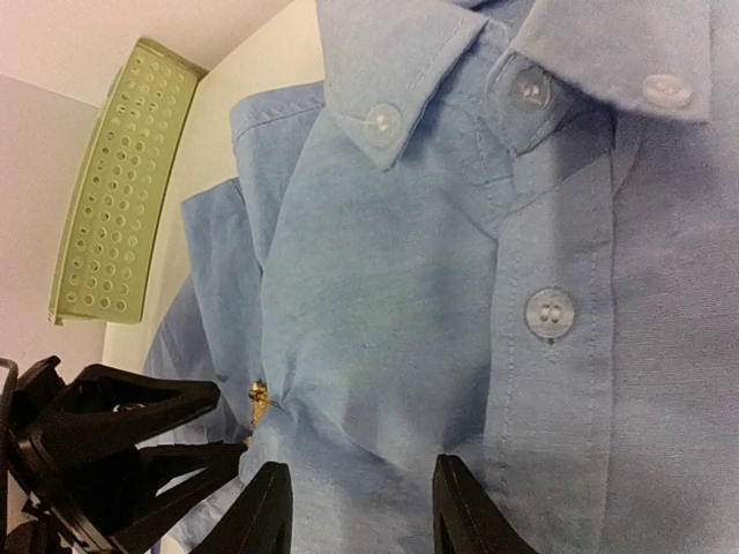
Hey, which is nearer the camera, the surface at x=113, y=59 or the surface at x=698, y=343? the surface at x=698, y=343
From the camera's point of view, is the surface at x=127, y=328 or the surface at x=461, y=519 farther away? the surface at x=127, y=328
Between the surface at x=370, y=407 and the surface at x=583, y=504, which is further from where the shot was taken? the surface at x=370, y=407
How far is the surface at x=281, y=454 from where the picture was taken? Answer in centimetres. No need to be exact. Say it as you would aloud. twelve centimetres
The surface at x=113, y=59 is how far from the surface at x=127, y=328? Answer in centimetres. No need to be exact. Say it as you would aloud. thirty-one centimetres
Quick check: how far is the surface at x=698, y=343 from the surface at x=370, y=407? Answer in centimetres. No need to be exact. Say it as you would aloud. nine centimetres
